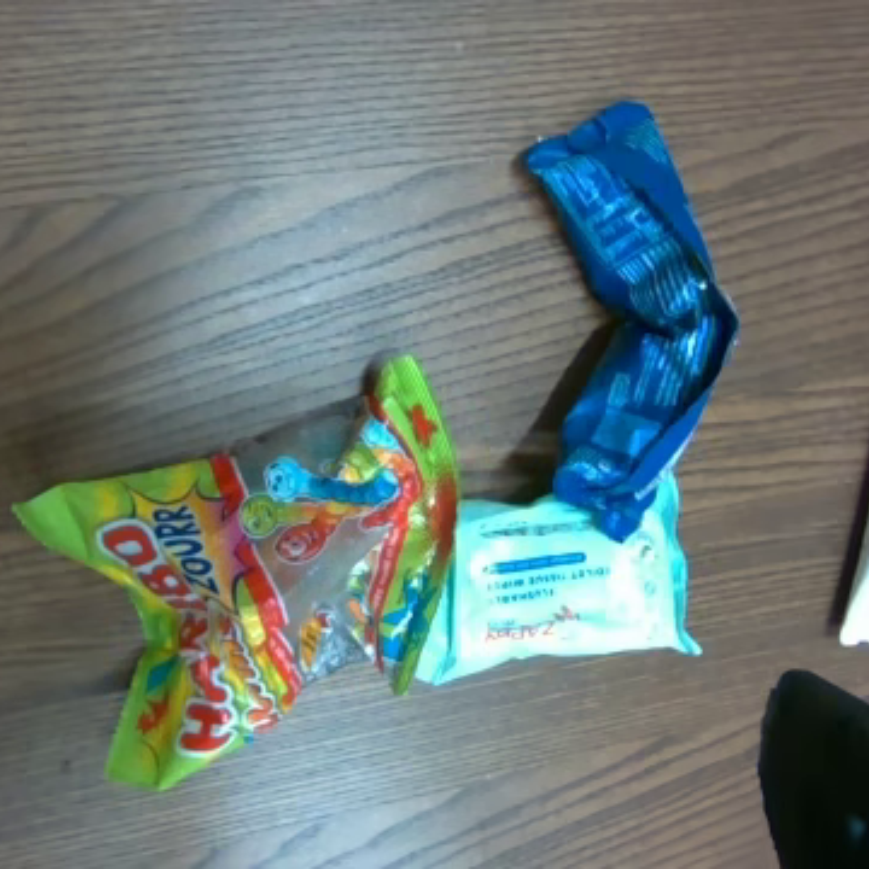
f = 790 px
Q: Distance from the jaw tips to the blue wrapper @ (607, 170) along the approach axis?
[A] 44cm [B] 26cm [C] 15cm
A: B
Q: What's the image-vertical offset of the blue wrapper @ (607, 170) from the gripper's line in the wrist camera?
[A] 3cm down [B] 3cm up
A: B
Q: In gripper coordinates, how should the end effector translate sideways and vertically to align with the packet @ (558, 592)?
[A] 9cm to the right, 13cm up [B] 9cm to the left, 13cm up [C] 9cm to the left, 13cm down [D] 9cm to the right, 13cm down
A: D
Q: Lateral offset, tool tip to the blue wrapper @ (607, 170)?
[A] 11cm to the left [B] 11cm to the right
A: B
